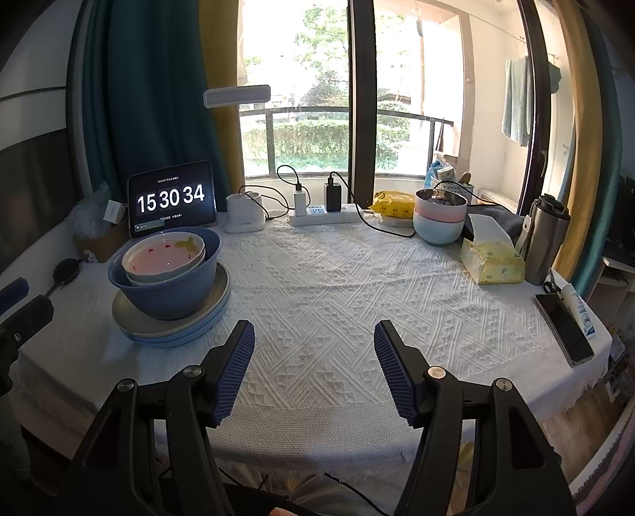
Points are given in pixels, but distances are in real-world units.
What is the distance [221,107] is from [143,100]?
240mm

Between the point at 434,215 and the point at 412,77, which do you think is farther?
the point at 412,77

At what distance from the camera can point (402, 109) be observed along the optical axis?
73.70 inches

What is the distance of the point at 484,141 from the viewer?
177.2cm

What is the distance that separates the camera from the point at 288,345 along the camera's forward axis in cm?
29.0

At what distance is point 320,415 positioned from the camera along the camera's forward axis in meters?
0.21

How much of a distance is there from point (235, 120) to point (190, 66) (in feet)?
0.65

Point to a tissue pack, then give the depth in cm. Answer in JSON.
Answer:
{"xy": [492, 261], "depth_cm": 34.8}

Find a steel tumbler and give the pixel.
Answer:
(547, 238)

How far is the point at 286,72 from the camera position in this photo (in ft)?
5.25

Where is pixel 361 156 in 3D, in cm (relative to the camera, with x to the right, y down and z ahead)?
(14.1, -30.7, 67.8)

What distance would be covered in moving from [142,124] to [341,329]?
27.21 inches

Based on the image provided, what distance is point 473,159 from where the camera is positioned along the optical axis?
188.2 centimetres

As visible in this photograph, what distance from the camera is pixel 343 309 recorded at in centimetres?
34.6

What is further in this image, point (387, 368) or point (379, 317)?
point (379, 317)

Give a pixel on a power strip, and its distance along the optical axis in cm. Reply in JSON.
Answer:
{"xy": [325, 214], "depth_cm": 59.5}

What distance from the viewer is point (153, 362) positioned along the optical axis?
0.806 ft

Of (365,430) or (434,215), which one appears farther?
(434,215)

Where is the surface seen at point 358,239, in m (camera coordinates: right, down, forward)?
(0.096, -0.044, 0.531)

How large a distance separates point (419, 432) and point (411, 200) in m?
0.52

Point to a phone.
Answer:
(563,329)
